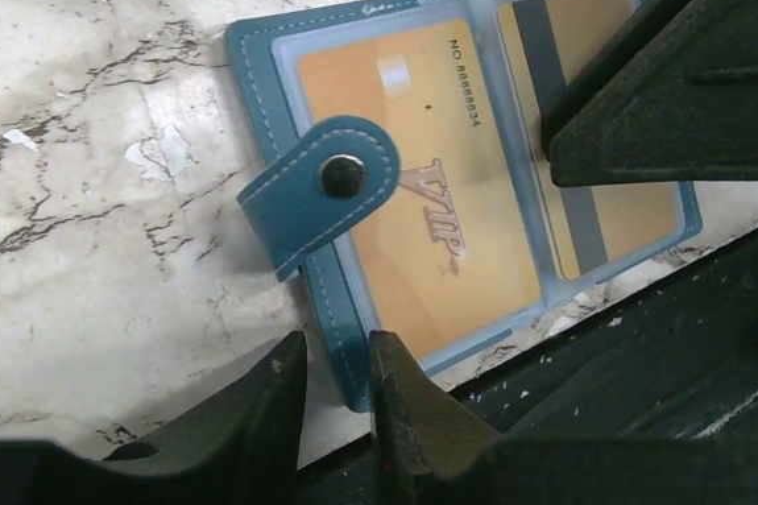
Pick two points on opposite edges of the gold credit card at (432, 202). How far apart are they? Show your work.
Real span ≈ 8.8 cm
Edge pixels: (379, 37), (474, 331)
Span in pixels = √((474 - 379)² + (331 - 37)²) = 309 px
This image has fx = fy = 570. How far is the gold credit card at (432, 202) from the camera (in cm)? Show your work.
Depth = focal length × real span / span in pixels = 570 × 8.8 / 309 = 16.2 cm
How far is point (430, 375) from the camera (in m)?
0.169
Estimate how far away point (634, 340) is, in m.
0.212
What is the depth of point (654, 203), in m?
0.203
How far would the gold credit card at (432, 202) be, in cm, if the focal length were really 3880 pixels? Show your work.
Depth = focal length × real span / span in pixels = 3880 × 8.8 / 309 = 110.5 cm
